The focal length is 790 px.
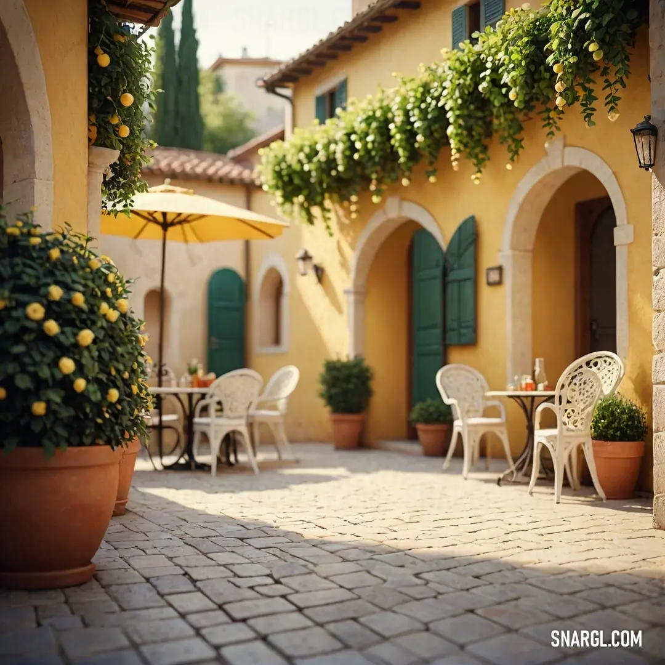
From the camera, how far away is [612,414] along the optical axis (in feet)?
18.6

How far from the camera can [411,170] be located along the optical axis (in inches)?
336

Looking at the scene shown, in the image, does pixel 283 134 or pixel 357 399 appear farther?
pixel 283 134

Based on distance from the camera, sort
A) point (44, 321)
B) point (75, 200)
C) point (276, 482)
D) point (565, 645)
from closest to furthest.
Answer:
point (565, 645), point (44, 321), point (75, 200), point (276, 482)

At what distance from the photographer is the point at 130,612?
9.76ft

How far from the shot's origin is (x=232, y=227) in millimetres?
8297

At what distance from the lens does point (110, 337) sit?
3436mm

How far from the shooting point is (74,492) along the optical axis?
3230 millimetres

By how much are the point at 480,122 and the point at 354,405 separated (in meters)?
3.79

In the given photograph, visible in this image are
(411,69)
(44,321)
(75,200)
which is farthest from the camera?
(411,69)

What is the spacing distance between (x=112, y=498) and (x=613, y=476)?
12.2 ft

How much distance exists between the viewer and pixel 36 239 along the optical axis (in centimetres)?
329

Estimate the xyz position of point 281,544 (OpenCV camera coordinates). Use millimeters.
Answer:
(-271, 1113, 4176)

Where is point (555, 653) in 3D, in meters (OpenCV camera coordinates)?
(0.72, 1.04, 2.58)

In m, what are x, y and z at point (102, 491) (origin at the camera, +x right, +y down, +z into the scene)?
(-0.97, 0.67, 3.35)

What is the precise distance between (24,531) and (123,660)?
35.4 inches

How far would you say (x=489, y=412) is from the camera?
796 centimetres

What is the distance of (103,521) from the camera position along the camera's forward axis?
3363 millimetres

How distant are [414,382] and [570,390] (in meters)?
4.21

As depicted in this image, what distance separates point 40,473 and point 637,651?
7.54ft

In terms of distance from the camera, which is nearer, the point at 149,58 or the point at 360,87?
the point at 149,58

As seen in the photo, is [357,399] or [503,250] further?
[357,399]

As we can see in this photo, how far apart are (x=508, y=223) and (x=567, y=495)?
289cm
